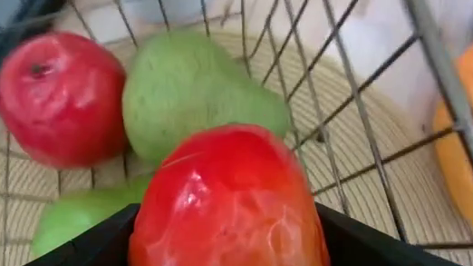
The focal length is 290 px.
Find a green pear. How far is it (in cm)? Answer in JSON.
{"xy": [192, 92], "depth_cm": 14.8}
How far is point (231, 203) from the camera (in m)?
0.073
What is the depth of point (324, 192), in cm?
19.4
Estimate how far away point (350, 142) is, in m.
0.201
